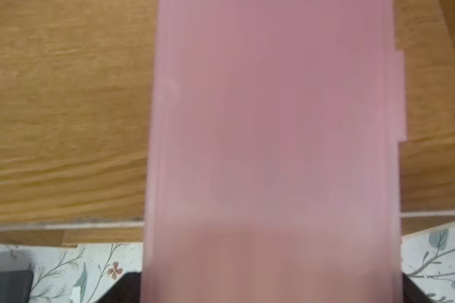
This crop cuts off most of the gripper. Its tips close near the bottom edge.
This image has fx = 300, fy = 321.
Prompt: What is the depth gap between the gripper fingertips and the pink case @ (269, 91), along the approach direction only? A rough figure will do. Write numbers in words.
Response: Twenty millimetres

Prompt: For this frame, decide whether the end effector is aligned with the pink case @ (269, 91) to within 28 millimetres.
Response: No

